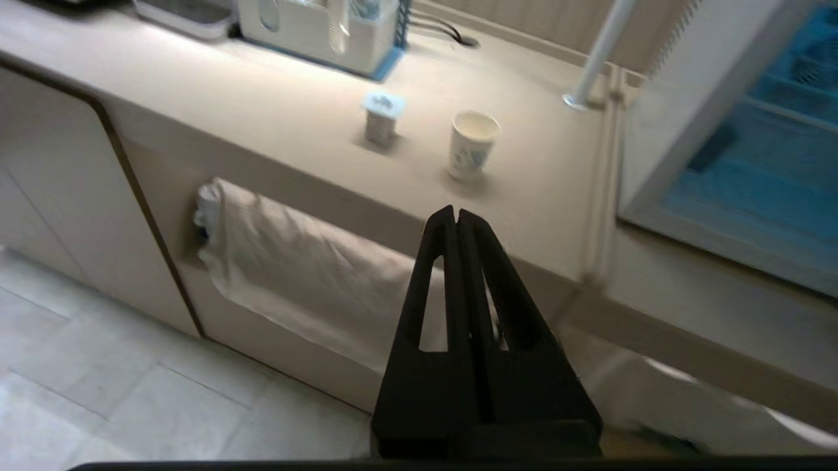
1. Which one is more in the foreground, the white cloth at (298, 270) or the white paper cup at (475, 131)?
the white paper cup
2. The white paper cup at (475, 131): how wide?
5.9 centimetres
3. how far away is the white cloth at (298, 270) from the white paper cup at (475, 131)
56.9 centimetres
